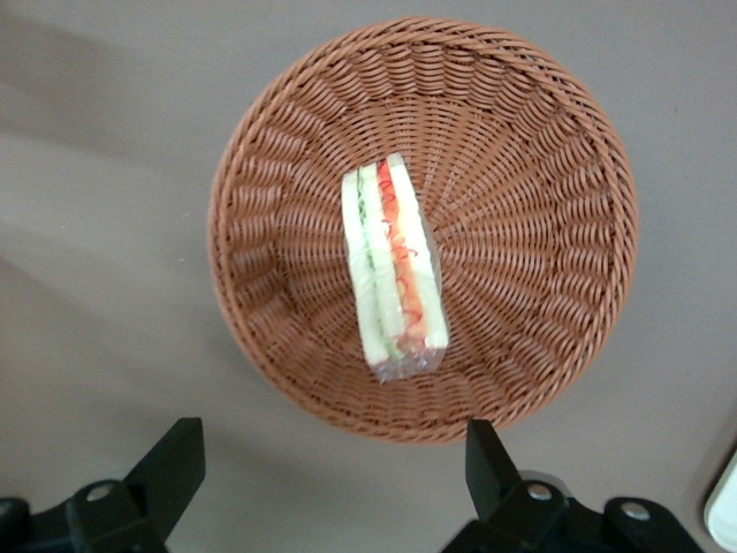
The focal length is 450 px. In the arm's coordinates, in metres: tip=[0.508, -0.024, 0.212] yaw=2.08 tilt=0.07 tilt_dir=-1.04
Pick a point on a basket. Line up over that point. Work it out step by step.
Basket: pixel (553, 184)
Spot straight below the gripper: (359, 350)
Offset right in the image ~ 0.136 m
Offset up in the image ~ 0.094 m
Image right, in the arm's axes = (cos(yaw), sin(yaw)) = (cos(2.08), sin(2.08)) = (-0.487, 0.873)
Image up, in the arm's axes = (-sin(yaw), cos(yaw)) = (-0.873, -0.487)
Move = offset right * image right + offset up * image up = 0.136 * (-0.487, 0.873) + 0.094 * (-0.873, -0.487) = (-0.148, 0.073) m
Target = tip + move = (0.508, -0.024) + (-0.148, 0.073) = (0.360, 0.049) m
Distance to move = sqrt((-0.148)**2 + 0.073**2) = 0.165 m
Lined up already (within 0.02 m)? 0.165 >= 0.02, so no
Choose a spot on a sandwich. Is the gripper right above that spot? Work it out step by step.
Sandwich: pixel (393, 270)
Spot straight below the gripper: (359, 350)
Offset right in the image ~ 0.018 m
Offset up in the image ~ 0.041 m
Image right, in the arm's axes = (cos(yaw), sin(yaw)) = (cos(2.08), sin(2.08)) = (-0.487, 0.873)
Image up, in the arm's axes = (-sin(yaw), cos(yaw)) = (-0.873, -0.487)
Move = offset right * image right + offset up * image up = 0.018 * (-0.487, 0.873) + 0.041 * (-0.873, -0.487) = (-0.045, -0.004) m
Target = tip + move = (0.508, -0.024) + (-0.045, -0.004) = (0.463, -0.028) m
Distance to move = sqrt((-0.045)**2 + (-0.004)**2) = 0.045 m
Lined up (within 0.02 m)? 0.045 >= 0.02, so no
